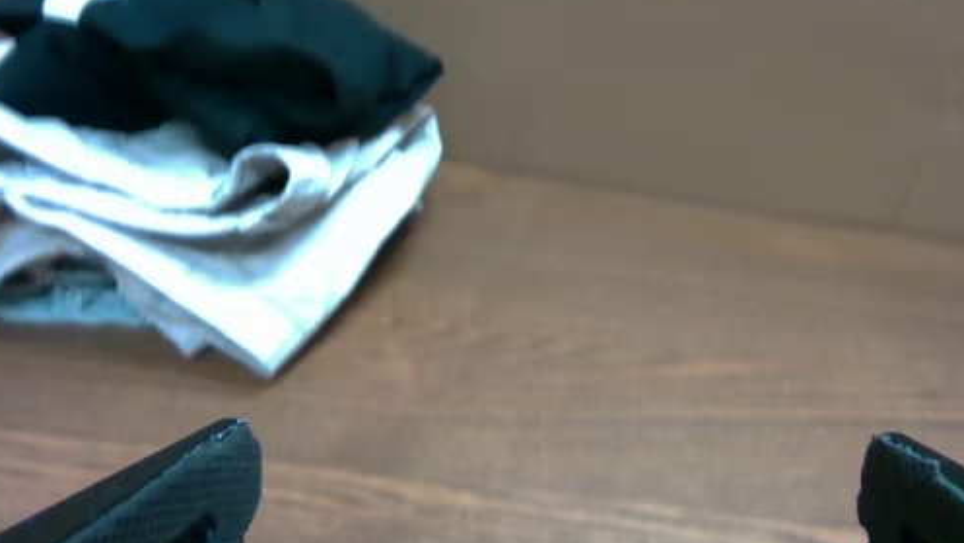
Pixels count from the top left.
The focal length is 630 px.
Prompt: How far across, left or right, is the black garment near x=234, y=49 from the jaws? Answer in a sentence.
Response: In the left-right direction, the black garment near x=234, y=49 is displaced from the claw by 0.170 m left.

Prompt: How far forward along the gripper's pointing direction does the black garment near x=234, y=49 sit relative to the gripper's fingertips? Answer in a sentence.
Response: The fingertips would draw level with the black garment near x=234, y=49 after a forward move of 0.261 m.

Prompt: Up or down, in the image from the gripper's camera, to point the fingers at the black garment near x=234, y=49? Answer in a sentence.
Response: To be aimed dead at the black garment near x=234, y=49, I should move in my camera view up.

